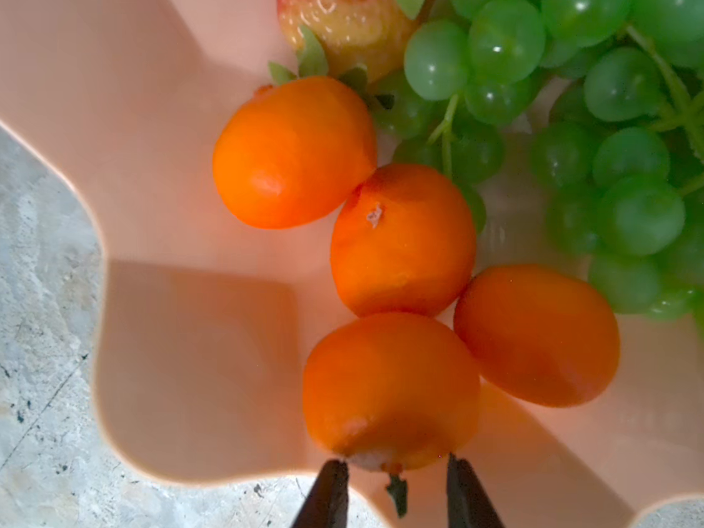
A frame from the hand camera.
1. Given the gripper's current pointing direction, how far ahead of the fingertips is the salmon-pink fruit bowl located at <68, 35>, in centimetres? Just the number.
4.6
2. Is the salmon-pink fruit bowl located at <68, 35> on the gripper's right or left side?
left
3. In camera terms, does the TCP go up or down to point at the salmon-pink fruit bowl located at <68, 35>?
up
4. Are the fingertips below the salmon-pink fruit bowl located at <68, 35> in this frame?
yes
